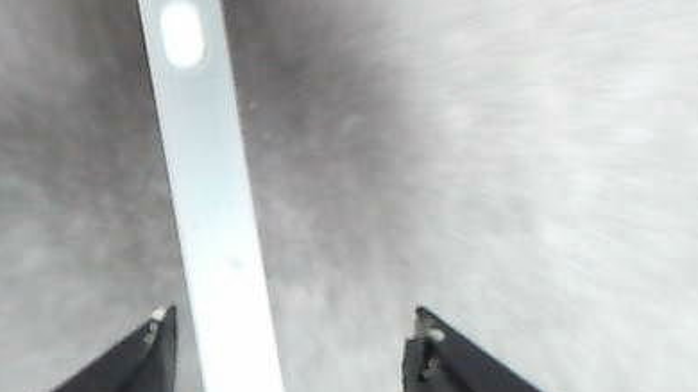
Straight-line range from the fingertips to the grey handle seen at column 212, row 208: 0.066 m.
